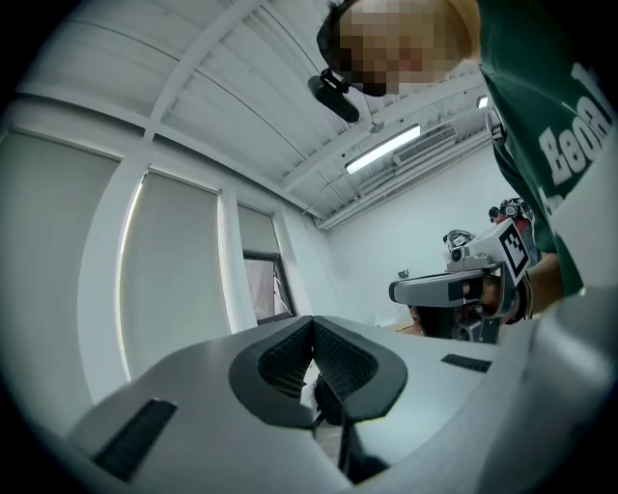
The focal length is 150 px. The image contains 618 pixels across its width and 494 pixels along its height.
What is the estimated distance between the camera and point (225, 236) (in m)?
1.142

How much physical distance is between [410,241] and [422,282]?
2.595 metres

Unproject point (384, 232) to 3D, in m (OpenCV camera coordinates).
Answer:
(1.322, -0.252, 2.429)

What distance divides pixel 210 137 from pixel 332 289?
2.384 m

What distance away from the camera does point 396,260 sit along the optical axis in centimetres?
227.2

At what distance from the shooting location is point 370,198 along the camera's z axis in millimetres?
2358

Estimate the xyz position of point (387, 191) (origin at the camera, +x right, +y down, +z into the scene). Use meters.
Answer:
(1.332, -0.945, 2.264)

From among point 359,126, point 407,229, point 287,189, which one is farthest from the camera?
point 407,229

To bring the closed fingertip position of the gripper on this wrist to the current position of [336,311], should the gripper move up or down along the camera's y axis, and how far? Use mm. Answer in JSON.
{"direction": "down", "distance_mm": 870}

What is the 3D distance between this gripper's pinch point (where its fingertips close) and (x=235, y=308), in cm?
110.3

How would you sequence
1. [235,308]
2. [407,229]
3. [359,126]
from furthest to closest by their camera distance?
[407,229] → [359,126] → [235,308]

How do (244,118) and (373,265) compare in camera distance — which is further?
(373,265)

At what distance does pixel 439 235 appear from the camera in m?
1.938

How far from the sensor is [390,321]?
191.5 cm

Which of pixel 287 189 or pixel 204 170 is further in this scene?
pixel 287 189

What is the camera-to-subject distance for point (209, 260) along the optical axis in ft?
3.383

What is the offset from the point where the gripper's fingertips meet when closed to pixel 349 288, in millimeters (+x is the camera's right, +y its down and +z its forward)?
(709, 727, 2497)

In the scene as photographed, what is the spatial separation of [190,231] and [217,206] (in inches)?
16.08

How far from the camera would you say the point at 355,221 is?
2.719 m

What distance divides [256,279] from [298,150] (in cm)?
158.4

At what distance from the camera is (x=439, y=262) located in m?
1.898

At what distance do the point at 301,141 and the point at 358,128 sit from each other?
0.665 m

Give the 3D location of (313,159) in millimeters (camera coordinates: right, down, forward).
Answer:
(35, -1048, 1613)

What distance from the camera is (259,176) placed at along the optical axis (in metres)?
1.506

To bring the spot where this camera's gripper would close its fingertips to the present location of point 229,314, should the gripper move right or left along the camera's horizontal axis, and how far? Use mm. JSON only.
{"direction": "left", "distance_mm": 629}

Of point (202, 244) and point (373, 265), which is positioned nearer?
point (202, 244)

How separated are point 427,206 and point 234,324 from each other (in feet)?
10.140
